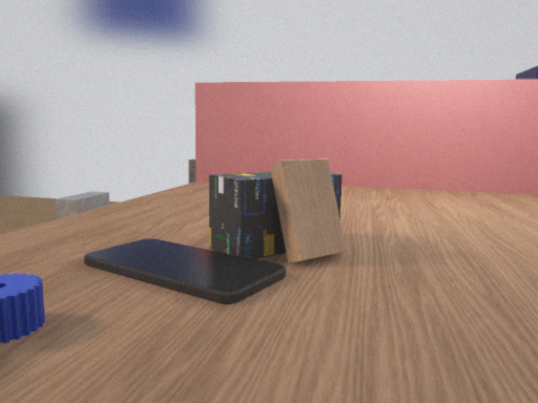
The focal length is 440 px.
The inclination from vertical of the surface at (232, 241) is 0°.
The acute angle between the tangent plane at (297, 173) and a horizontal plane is 71°.
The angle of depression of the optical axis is 9°.
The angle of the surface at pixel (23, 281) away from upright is 90°.
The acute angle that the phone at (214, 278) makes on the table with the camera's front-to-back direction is 57°.
